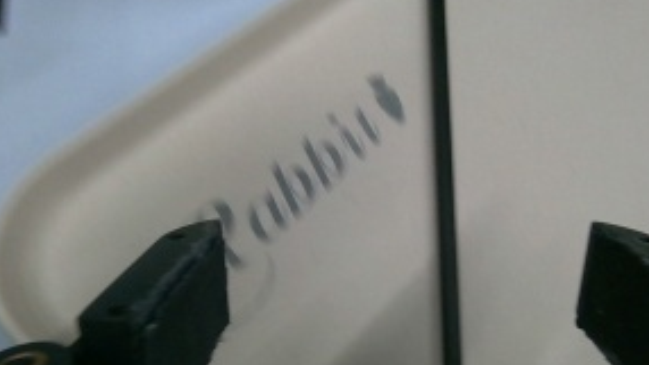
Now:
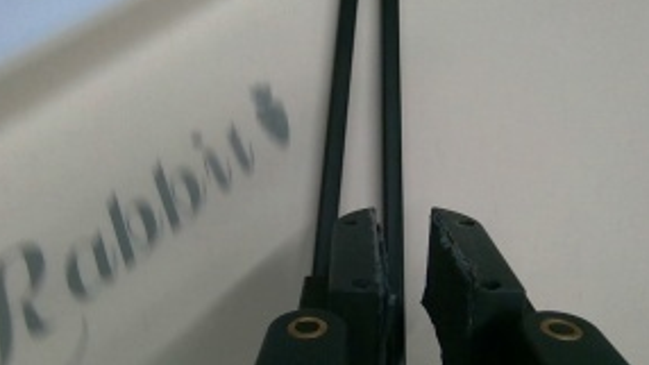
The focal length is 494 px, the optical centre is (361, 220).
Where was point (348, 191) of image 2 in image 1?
[457, 156]
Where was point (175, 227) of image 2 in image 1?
[327, 186]
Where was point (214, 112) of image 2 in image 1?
[343, 95]
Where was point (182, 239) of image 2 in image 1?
[334, 195]
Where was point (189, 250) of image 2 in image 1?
[340, 203]
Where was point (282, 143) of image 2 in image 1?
[400, 121]
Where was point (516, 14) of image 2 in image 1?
[573, 11]
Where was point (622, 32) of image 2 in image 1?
out of view
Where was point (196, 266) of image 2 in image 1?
[348, 215]
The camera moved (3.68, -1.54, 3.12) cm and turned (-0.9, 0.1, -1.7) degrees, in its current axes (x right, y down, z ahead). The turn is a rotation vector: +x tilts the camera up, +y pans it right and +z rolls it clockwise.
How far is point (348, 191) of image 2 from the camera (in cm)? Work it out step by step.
Same point in image 1: (457, 156)
Lens distortion: small
Without the rotation = (457, 156) rotated by (0.9, -0.1, 1.7) degrees = (458, 151)
Shift in x = 458 − 348 = 110 px
Pixels from centre = 458 − 361 = 97 px
Depth = (focal length × move right − pixels from centre × move ahead) / shift = (494 × 3.68 − 97 × 3.12) / 110 = (1817.92 − 302.64) / 110 = 1515.28 / 110 = 13.8 cm
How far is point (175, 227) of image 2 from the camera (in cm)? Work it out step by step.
Same point in image 1: (327, 186)
Lens distortion: small
Without the rotation = (327, 186) rotated by (0.9, -0.1, 1.7) degrees = (327, 177)
Shift in x = 327 − 175 = 152 px
Pixels from centre = 327 − 361 = -34 px
Depth = (focal length × move right − pixels from centre × move ahead) / shift = (494 × 3.68 − (-34) × 3.12) / 152 = (1817.92 − (-106.08)) / 152 = 1924 / 152 = 12.7 cm
